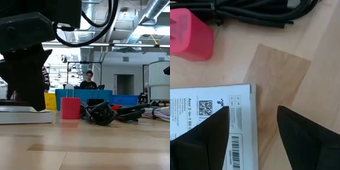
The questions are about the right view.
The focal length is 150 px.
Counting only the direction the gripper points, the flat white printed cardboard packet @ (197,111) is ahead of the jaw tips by 1.9 centimetres.
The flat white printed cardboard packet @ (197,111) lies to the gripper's left.
